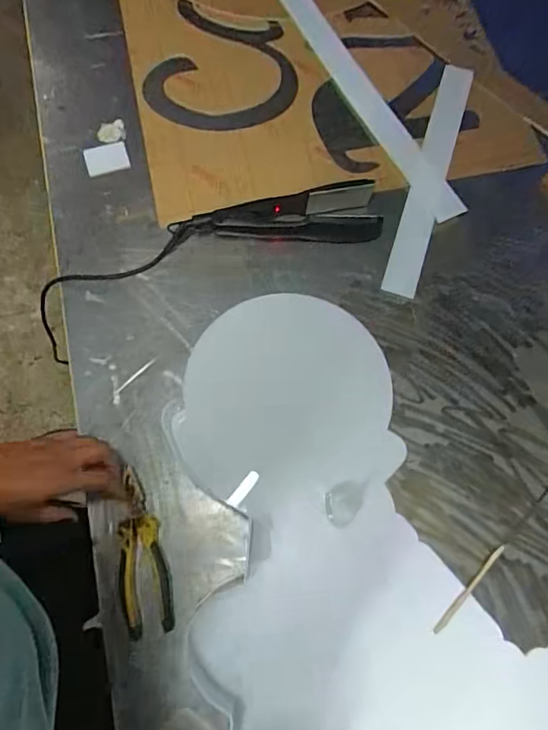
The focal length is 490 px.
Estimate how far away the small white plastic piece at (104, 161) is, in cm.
77.0
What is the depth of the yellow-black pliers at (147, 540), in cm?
58.4
